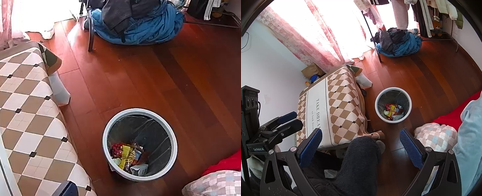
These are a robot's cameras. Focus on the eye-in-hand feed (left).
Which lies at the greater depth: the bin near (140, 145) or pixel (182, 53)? pixel (182, 53)
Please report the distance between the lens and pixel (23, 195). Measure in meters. 0.345 m
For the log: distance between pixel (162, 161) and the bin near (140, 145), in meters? 0.159 m
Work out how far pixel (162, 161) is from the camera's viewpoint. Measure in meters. 0.671 m
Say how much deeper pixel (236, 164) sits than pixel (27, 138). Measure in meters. 0.159 m
